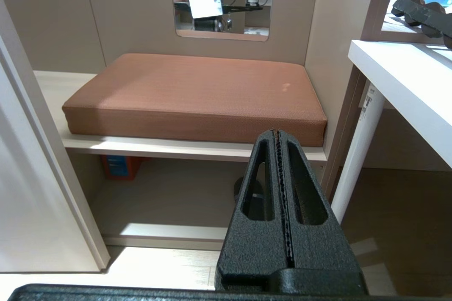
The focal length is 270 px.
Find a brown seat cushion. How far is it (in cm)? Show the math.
Location: (162, 96)
Opposite edges: (76, 92), (320, 104)
Size in pixels = √((320 - 76)² + (104 - 92)²) = 244 px
Actual size ≈ 67.4 cm
Depth = focal length · actual size / size in pixels = 270 · 67.4 / 244 = 74.6 cm
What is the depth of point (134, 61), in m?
0.96
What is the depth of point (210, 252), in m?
0.95
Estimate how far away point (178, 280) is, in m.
0.88
